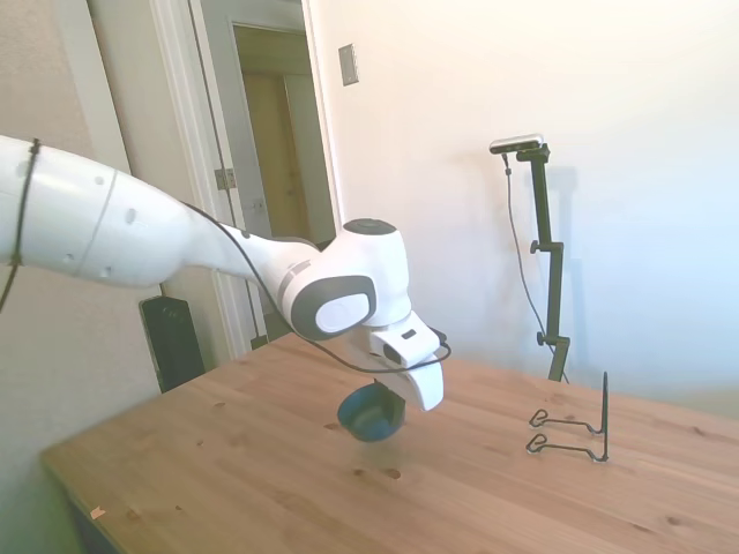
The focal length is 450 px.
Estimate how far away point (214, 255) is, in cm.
56.9
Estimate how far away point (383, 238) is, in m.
0.562
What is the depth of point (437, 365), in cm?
60.9
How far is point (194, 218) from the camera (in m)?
0.484
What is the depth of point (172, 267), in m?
0.456
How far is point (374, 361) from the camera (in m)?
0.682
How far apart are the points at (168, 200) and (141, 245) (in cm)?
5.7
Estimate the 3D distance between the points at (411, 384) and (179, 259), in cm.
34.1
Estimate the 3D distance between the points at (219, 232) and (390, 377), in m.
0.313
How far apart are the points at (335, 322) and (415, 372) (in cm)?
13.0
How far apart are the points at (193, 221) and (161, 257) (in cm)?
6.0
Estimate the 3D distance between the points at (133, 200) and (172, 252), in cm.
5.9
